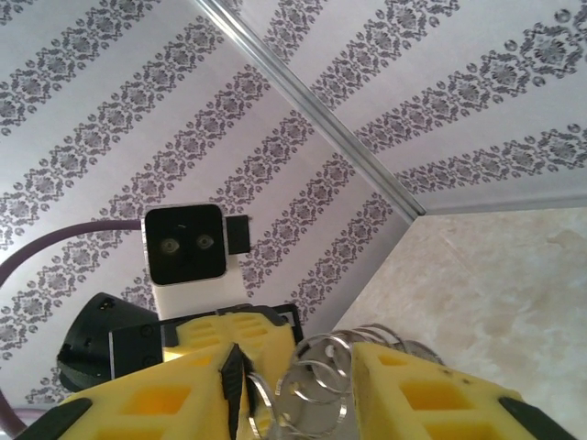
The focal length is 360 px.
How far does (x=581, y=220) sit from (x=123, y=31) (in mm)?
835

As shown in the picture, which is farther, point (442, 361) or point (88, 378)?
point (442, 361)

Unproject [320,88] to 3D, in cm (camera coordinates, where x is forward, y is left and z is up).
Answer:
(74.9, -5.6, 28.2)

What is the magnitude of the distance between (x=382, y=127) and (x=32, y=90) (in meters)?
0.662

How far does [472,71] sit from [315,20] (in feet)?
0.898

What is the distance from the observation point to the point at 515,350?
1.332ft

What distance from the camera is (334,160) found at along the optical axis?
2.719 ft

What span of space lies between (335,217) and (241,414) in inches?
28.57

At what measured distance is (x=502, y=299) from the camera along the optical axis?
0.473 meters

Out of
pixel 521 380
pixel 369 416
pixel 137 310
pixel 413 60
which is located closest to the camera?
pixel 369 416

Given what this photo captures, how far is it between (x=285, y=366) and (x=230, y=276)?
7.9 cm

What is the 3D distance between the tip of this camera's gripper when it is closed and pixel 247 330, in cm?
6.3

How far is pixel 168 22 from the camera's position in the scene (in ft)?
2.382

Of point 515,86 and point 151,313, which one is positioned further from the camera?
point 515,86

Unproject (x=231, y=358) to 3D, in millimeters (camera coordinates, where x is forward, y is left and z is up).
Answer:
(86, 15, -32)

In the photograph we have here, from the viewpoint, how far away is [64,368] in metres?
0.235

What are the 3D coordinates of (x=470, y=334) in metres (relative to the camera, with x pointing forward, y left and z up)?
(0.472, -0.234, -0.146)

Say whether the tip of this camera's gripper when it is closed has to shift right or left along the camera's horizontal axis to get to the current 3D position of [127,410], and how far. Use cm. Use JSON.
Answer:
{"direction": "left", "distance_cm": 3.1}

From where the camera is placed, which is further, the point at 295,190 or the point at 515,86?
the point at 295,190

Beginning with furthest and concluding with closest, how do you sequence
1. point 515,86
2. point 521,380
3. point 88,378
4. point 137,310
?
1. point 515,86
2. point 521,380
3. point 137,310
4. point 88,378

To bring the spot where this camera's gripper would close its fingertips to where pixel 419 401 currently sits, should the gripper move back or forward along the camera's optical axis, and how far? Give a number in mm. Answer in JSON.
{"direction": "back", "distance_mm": 22}

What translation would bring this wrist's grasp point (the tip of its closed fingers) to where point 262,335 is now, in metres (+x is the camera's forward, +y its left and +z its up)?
(0.049, 0.013, -0.009)

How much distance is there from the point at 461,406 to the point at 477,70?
517 mm

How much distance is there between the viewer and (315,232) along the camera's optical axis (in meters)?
0.814

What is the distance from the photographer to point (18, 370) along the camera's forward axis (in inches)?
25.48

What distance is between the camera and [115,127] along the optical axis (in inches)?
27.42

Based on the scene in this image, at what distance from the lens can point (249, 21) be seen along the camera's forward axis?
0.728 metres
